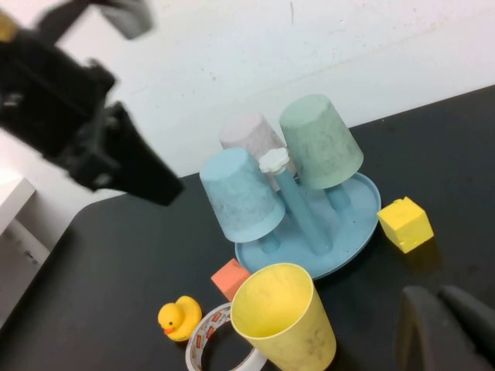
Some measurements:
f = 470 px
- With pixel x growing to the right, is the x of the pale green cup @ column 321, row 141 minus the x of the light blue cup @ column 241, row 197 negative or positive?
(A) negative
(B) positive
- (B)
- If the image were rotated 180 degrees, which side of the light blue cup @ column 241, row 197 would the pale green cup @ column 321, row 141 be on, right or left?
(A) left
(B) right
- (A)
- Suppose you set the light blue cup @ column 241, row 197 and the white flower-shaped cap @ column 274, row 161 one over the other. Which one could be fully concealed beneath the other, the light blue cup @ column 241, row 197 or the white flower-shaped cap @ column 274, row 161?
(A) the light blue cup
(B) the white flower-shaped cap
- (B)
